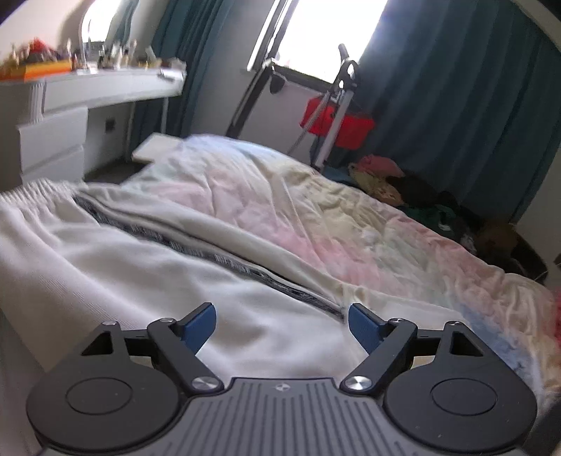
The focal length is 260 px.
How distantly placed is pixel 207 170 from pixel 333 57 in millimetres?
1737

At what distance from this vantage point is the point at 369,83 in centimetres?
150.7

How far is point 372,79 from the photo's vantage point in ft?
4.87

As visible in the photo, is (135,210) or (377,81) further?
(377,81)

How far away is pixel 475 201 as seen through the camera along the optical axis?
1611mm

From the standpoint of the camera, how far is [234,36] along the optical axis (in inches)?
59.63

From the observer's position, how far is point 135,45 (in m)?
1.12

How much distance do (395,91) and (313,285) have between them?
1.79 meters

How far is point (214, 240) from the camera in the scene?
0.32m

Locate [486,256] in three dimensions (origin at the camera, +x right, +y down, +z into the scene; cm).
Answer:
(131.7, 8.4, 128.8)

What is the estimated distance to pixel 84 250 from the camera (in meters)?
0.20

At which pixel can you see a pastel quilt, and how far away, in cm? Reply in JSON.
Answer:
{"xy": [316, 218], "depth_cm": 52.9}

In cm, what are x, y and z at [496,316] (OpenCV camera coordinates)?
(60.4, 20.6, 52.2)

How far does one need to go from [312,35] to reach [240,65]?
608 millimetres

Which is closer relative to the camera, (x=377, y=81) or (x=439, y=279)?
(x=439, y=279)

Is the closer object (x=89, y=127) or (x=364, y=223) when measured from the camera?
(x=364, y=223)

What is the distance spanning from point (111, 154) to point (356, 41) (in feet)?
6.68

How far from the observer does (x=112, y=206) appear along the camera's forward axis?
0.946 feet
